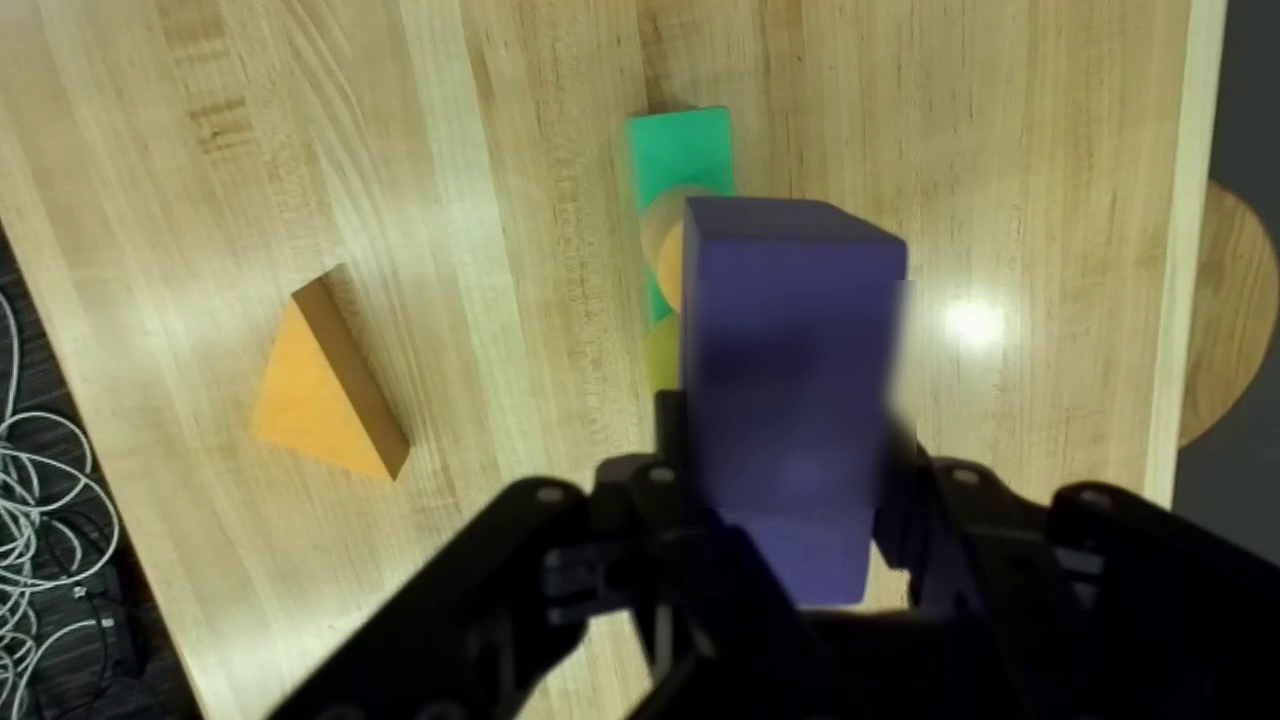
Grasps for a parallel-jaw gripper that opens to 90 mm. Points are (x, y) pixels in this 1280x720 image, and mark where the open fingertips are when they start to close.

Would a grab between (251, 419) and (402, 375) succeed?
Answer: Yes

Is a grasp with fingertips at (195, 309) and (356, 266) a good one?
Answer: No

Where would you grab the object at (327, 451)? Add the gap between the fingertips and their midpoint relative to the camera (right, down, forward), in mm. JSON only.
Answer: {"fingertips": [[245, 390], [372, 336]], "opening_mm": 72, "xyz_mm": [-169, 2, 373]}

